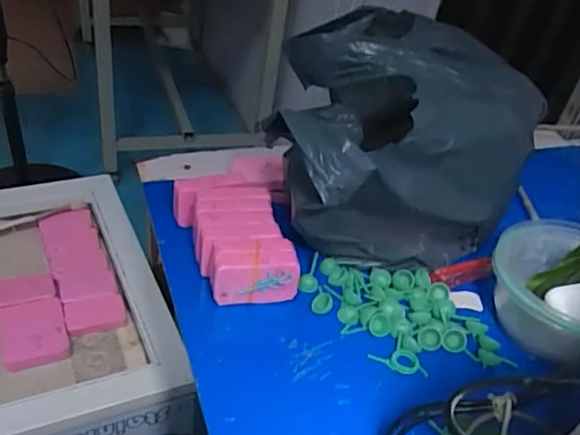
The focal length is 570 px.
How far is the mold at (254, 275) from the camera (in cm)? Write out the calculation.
Edge pixels: (209, 275), (300, 275)
Real size ≈ 7.9 cm
Size in pixels = 300 - 209 = 91 px
Distance from the camera = focal length × real size / size in pixels = 570 × 7.9 / 91 = 49.5 cm
